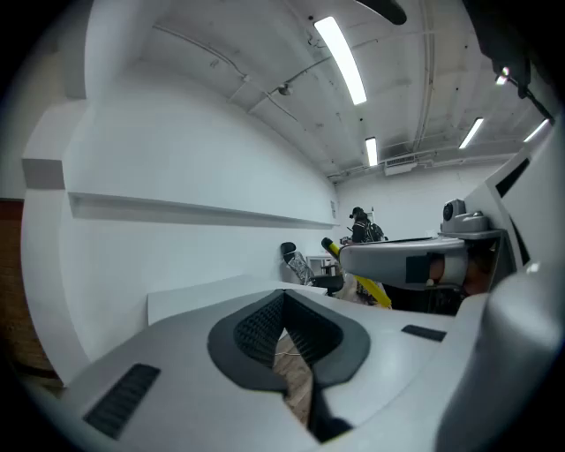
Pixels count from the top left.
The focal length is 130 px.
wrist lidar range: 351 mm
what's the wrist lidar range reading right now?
351 mm
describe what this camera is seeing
A fisheye view over a light grey gripper with dark textured pads, in a white-walled room with long ceiling lights, a dark chair and a dark figure-like shape in the background.
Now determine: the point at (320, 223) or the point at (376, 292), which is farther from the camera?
The point at (320, 223).
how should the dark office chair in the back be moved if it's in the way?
Push it slowly by the backrest.
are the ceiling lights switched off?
No, the ceiling lights are on.
